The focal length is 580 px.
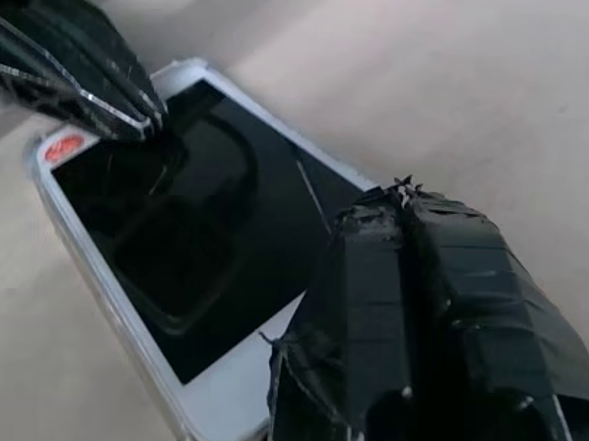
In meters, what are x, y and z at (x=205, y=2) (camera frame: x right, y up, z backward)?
(-0.033, 0.082, -0.213)

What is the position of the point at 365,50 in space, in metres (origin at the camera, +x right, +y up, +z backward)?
(0.022, 0.054, -0.176)

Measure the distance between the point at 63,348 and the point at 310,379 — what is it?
0.090m

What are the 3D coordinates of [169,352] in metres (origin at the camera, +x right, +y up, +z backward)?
(-0.024, -0.026, -0.117)

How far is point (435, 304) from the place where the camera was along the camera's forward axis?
0.065 m

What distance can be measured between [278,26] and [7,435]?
0.461ft

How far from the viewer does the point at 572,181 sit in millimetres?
126

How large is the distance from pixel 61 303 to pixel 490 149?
0.360ft

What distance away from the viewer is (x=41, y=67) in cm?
14.4

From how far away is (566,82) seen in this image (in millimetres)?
147

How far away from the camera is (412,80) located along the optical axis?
0.161m

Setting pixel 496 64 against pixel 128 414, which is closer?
pixel 128 414

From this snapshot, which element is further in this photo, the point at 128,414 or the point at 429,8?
the point at 429,8

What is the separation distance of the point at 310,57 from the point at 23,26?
0.265 feet

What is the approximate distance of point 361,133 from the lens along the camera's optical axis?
0.151 m

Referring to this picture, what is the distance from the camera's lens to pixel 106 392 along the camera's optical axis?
12.3 centimetres

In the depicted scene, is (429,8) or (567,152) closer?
(567,152)

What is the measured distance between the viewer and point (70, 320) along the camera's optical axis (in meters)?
0.138

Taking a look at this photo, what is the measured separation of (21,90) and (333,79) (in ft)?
0.280

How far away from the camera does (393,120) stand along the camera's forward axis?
152mm

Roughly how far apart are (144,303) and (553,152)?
10.0 centimetres
